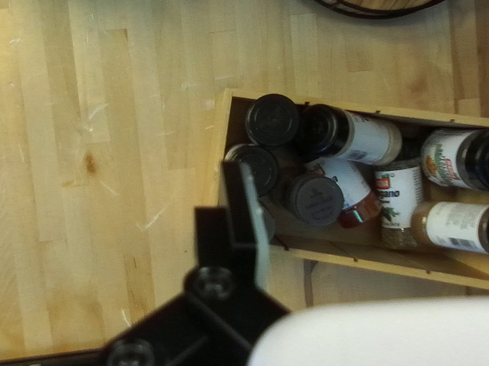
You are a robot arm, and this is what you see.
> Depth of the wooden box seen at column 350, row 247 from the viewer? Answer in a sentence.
The camera is 55.3 cm from the wooden box seen at column 350, row 247.
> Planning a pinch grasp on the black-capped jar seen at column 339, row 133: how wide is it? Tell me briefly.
Around 4.2 cm across.
